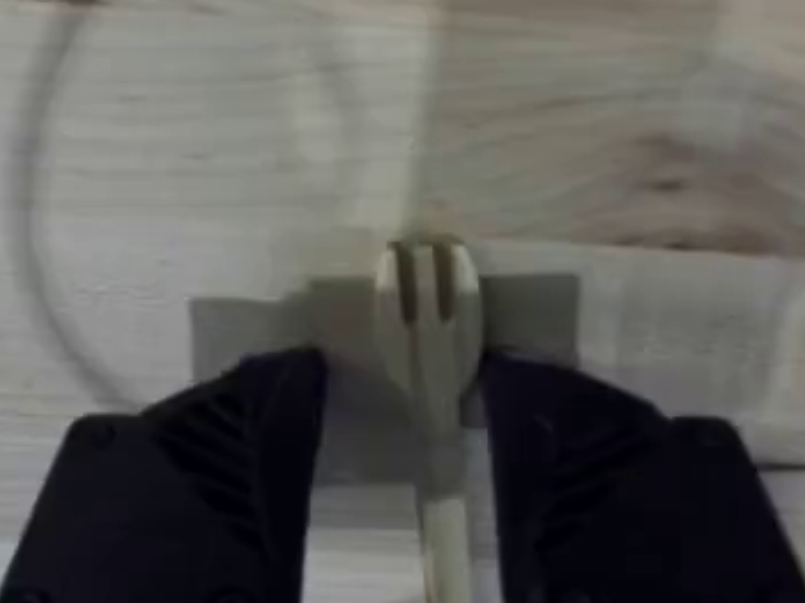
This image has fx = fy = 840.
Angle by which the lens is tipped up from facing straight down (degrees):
22°
